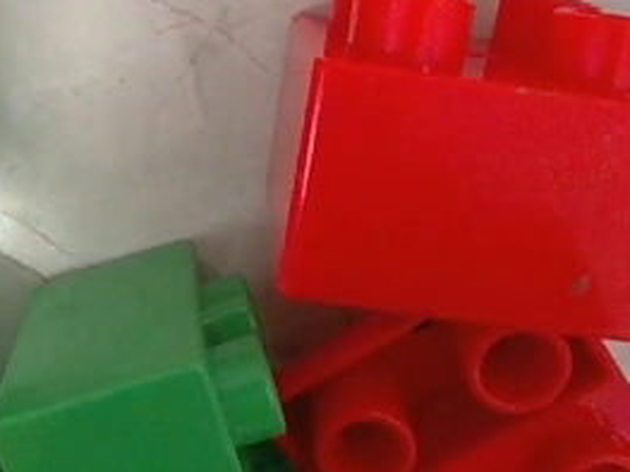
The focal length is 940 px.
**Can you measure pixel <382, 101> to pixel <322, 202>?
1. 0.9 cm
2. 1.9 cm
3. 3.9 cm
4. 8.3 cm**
1

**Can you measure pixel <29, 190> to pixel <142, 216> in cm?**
1.3 cm

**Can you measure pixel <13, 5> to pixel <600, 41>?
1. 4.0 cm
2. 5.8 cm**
2

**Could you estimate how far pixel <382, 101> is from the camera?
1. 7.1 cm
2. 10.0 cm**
1

